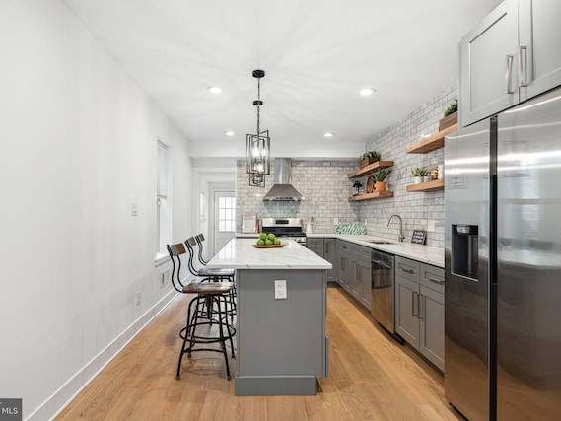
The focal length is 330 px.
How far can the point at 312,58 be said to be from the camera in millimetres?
2949

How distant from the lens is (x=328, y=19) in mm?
2375

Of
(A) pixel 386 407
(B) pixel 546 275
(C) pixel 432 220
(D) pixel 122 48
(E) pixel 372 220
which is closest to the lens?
(B) pixel 546 275

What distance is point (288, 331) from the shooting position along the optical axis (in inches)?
92.0

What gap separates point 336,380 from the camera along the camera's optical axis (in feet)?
8.39

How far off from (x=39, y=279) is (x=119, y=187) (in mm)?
1300

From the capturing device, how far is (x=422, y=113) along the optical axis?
4142mm

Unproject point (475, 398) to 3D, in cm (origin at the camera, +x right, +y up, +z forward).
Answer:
(111, -107, 192)

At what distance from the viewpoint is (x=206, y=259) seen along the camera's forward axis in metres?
8.39

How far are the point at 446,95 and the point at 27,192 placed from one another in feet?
12.5

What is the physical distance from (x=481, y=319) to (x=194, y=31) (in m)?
2.70

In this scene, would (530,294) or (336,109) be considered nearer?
(530,294)

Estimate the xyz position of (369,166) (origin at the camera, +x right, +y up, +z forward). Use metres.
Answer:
(1.43, 0.72, 5.41)

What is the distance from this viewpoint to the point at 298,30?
8.16ft

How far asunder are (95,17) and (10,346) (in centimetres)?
215

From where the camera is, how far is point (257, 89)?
3.61 metres

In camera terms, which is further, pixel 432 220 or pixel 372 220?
pixel 372 220

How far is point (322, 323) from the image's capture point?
7.70 feet

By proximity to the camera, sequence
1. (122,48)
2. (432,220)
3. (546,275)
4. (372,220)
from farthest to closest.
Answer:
(372,220) > (432,220) > (122,48) > (546,275)

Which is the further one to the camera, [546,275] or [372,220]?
[372,220]

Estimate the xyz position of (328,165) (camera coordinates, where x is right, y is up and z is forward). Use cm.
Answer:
(95, 90, 663)

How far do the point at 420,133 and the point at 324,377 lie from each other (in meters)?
3.19

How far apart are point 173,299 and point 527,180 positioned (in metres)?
4.47
